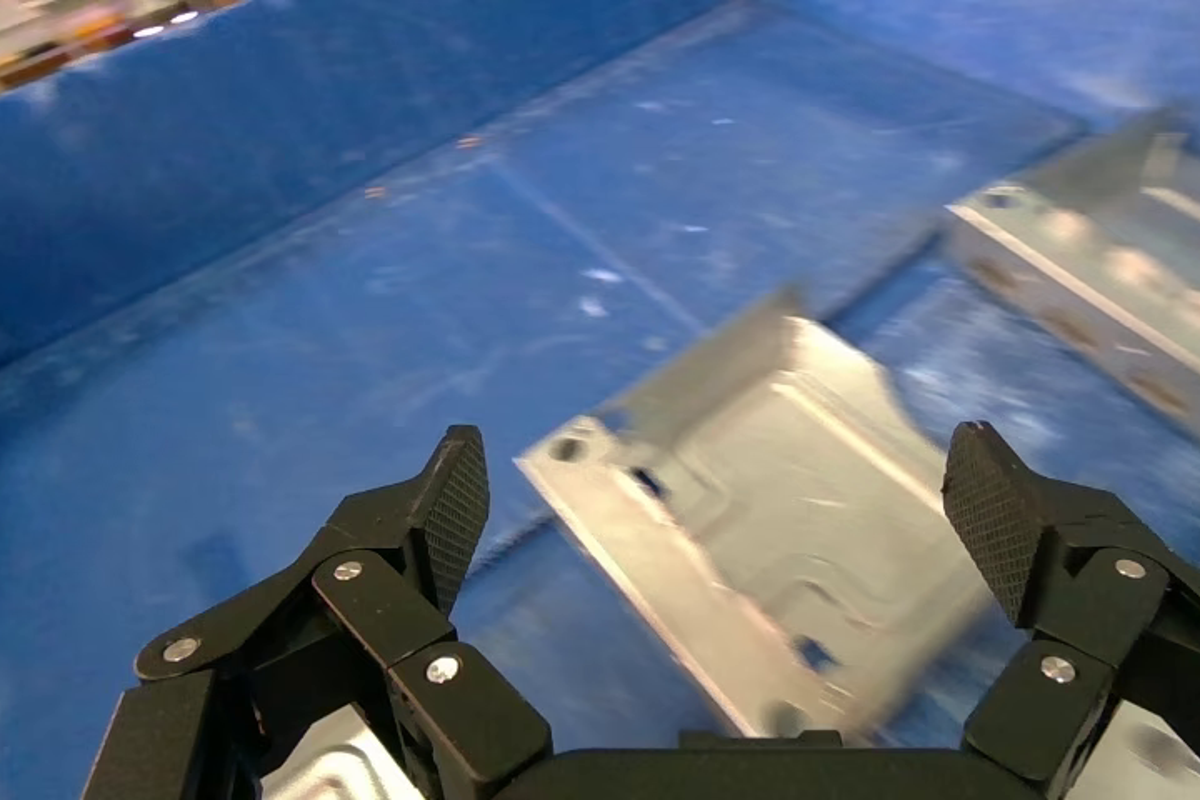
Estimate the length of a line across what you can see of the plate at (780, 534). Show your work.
True size ≈ 11.5 cm
Edges: (661, 368), (912, 686)
Apparent size = √((912 - 661)² + (686 - 368)²) = 405 px
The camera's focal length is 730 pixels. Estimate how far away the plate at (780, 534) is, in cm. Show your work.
Distance from the camera = focal length × true size / apparent size = 730 × 11.5 / 405 = 20.7 cm
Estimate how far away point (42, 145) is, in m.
0.268
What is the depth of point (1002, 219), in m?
0.240
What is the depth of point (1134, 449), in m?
0.206
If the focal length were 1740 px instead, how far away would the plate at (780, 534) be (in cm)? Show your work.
Distance from the camera = focal length × true size / apparent size = 1740 × 11.5 / 405 = 49.4 cm
